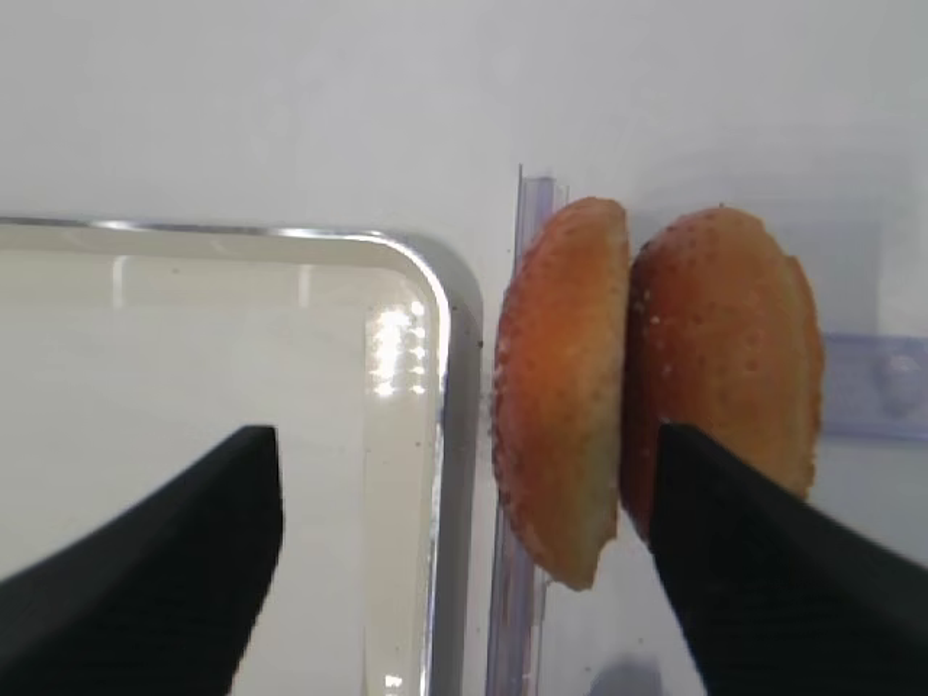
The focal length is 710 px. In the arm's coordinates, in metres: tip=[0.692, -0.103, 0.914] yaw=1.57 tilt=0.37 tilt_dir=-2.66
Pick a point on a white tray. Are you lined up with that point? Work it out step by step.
White tray: pixel (152, 340)
Where the gripper would land: (489, 434)
Offset right in the picture ≈ -0.136 m
Offset up in the picture ≈ 0.011 m
Picture right, in the arm's axes = (cos(yaw), sin(yaw)) = (cos(1.57), sin(1.57)) = (0.001, 1.000)
Picture up, in the arm's axes = (-sin(yaw), cos(yaw)) = (-1.000, 0.001)
Move = offset right × picture right + offset up × picture up = -0.136 × (0.001, 1.000) + 0.011 × (-1.000, 0.001) = (-0.011, -0.136) m
New position = tip + move = (0.692, -0.103) + (-0.011, -0.136) = (0.681, -0.239) m
Length of the move = √((-0.011)² + (-0.136)²) = 0.136 m
Lined up (within 0.02 m)? 0.136 ≥ 0.02, so no
